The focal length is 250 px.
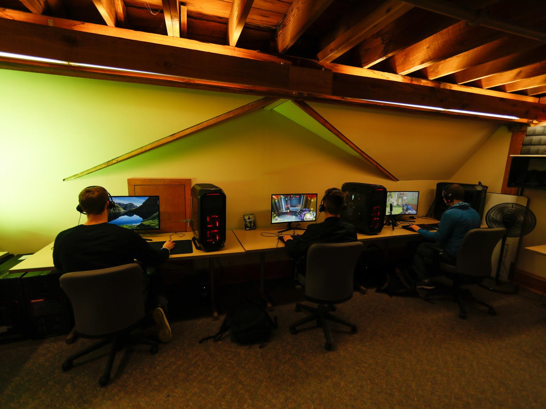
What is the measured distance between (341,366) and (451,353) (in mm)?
962

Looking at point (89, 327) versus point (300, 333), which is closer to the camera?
point (89, 327)

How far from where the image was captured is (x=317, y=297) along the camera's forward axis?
205cm

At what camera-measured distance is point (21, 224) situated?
2.35 metres

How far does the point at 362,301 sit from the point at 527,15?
262cm

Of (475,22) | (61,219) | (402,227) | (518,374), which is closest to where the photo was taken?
(475,22)

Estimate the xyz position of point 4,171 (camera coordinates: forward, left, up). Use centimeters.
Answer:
(222, 246, 31)

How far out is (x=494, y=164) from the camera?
3.69 m

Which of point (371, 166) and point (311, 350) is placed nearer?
point (311, 350)

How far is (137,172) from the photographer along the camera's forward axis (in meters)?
2.61

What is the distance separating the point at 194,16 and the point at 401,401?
2959mm

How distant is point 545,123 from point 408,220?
6.58ft

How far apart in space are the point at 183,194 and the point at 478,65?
9.83ft

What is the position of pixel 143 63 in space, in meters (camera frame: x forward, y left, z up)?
(1.66, 0.88, 0.95)

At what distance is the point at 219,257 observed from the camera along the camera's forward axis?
2836mm

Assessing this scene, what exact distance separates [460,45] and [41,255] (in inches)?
141

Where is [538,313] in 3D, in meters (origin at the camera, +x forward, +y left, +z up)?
(2.75, -2.82, -1.16)

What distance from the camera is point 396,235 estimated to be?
114 inches

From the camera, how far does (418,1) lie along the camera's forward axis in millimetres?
1226

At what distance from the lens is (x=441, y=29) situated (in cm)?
160

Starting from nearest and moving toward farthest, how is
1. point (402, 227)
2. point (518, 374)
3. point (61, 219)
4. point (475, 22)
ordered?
point (475, 22) → point (518, 374) → point (61, 219) → point (402, 227)

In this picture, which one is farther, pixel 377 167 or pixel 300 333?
pixel 377 167

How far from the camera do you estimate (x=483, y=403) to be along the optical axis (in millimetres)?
1687
